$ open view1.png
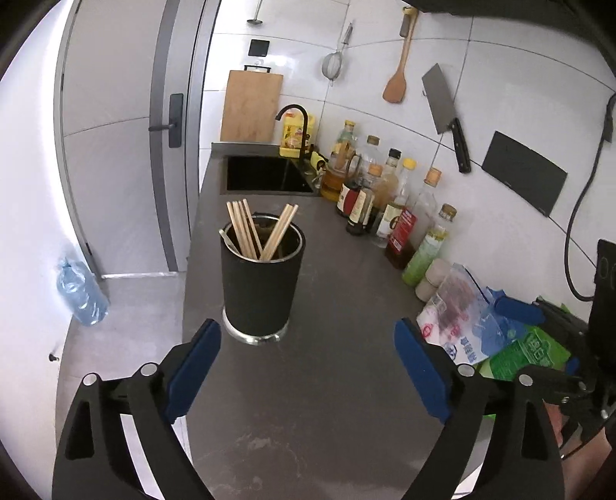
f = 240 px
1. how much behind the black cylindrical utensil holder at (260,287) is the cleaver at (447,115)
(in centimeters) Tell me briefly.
Just about 12.4 cm.
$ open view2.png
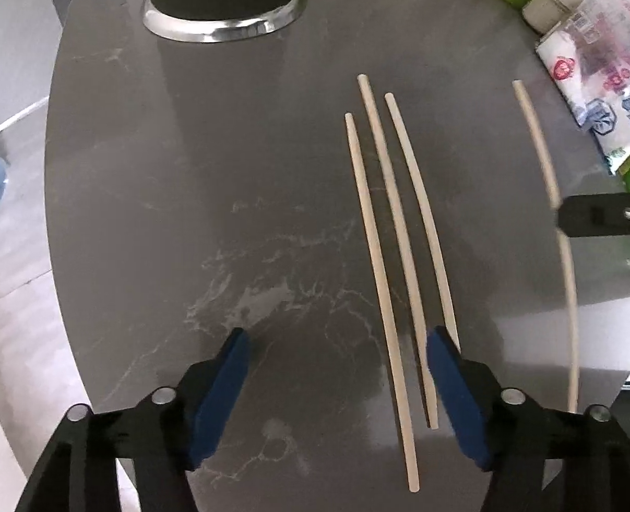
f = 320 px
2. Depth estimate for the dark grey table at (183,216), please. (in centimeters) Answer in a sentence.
I'd say 13.5 cm.
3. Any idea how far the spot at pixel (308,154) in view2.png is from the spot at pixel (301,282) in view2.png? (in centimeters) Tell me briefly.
Around 6.3 cm, point to point.
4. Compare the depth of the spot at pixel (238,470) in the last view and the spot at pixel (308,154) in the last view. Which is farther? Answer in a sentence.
The spot at pixel (308,154) in the last view is further away.
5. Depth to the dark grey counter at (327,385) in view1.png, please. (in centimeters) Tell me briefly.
Roughly 31.7 cm from the viewpoint.
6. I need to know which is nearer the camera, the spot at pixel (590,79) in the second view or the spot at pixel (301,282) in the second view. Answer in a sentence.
It looks like the spot at pixel (301,282) in the second view is nearer.
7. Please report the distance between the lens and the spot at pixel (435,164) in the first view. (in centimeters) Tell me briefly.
Estimated at 48.2 cm.
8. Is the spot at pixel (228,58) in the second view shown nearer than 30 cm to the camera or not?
Yes.
